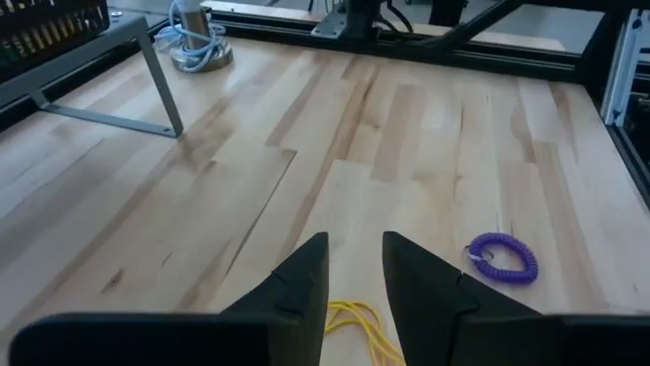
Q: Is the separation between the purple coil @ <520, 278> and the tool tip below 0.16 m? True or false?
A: False.
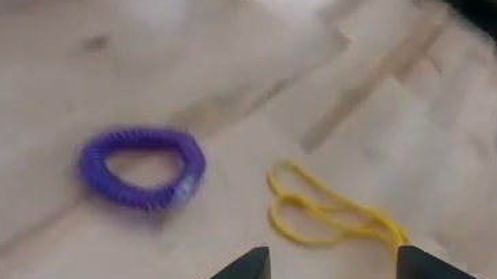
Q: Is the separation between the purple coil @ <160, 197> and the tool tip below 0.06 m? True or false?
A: False.
